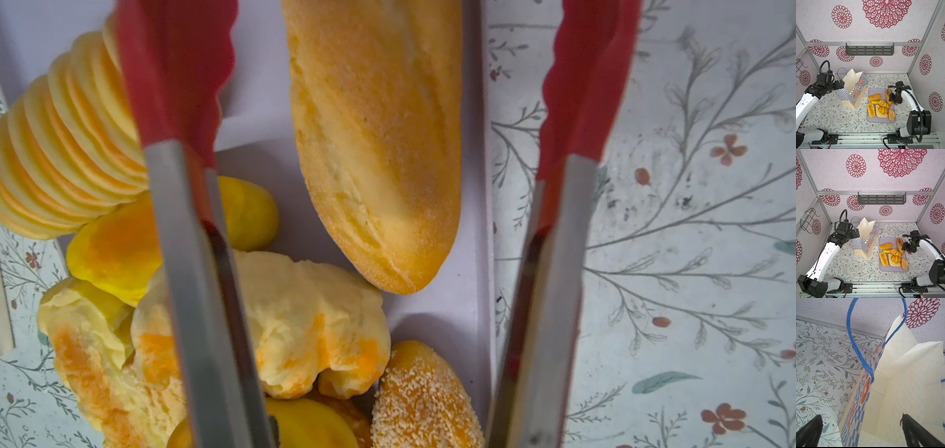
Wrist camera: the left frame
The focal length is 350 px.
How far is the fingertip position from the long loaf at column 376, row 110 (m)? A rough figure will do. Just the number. 0.10
